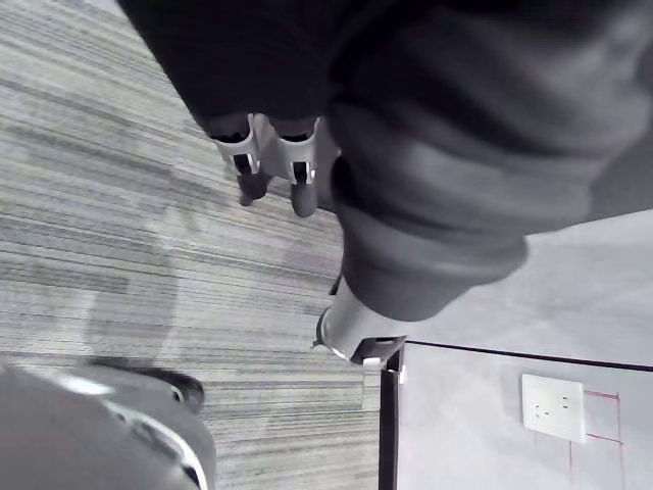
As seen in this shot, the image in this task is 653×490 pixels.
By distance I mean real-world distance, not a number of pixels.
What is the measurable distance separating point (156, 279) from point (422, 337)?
56.0cm

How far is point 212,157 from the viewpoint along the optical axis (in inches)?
23.89

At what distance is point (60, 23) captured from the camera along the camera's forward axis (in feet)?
1.664

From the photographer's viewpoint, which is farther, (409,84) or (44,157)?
(44,157)

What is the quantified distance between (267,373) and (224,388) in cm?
8.0

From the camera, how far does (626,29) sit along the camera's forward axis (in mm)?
33

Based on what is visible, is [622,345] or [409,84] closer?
[409,84]

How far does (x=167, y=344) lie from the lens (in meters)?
0.524

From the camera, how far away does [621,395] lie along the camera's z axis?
1.340ft

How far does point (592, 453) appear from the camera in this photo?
42.3 centimetres

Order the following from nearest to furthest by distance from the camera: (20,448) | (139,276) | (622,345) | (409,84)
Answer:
(409,84) → (20,448) → (622,345) → (139,276)

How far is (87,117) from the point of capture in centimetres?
51.2

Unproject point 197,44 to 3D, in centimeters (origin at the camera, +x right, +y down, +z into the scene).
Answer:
(-2.6, -4.0, 5.8)

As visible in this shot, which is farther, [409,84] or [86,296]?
[86,296]

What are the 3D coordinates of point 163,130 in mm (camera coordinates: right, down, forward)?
(-315, -231, 568)

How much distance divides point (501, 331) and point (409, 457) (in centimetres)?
35.4

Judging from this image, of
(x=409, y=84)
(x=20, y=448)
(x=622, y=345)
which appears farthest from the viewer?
(x=622, y=345)

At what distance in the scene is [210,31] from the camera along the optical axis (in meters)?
0.055

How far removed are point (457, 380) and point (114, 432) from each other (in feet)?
2.079

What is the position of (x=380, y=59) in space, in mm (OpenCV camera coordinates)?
(6, -26, 41)

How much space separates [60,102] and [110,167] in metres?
0.123

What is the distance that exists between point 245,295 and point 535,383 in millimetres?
523

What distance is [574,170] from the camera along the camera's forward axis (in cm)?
4.6
